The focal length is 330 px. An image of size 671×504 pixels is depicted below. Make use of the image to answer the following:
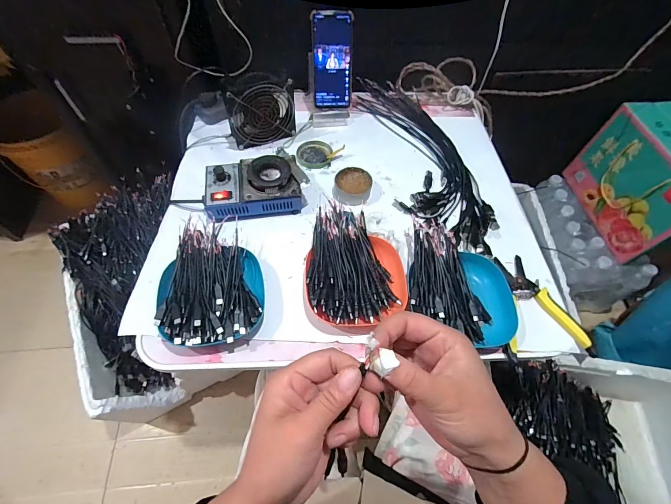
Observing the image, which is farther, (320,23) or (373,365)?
(320,23)

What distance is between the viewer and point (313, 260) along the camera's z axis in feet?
1.51

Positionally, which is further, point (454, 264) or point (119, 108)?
point (119, 108)

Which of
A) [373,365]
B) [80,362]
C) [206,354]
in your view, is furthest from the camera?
[80,362]

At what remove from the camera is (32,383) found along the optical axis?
0.86 meters

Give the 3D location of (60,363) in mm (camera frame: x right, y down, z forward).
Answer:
(-763, 309, 891)

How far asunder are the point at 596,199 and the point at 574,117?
0.755 feet

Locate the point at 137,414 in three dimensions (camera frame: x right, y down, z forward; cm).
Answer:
(-43.6, 35.9, 71.2)

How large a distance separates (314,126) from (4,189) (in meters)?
0.98

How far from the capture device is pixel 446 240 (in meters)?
0.48

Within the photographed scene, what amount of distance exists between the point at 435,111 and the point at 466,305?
17.66 inches

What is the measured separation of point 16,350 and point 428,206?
1162 millimetres

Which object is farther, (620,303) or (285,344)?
(620,303)

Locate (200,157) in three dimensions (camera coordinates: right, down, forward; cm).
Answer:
(-24.9, -17.3, 60.2)

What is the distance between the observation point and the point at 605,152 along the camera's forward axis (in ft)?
2.85

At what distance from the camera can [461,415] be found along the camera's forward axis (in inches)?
8.84

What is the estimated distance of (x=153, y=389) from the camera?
80.8 cm

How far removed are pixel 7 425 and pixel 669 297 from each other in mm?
1551

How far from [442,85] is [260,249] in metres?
0.52

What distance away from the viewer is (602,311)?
1027mm

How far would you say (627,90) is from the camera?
0.81 metres

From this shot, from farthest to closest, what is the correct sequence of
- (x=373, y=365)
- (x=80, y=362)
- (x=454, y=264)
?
(x=80, y=362)
(x=454, y=264)
(x=373, y=365)

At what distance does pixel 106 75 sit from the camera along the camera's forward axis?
65.1 cm
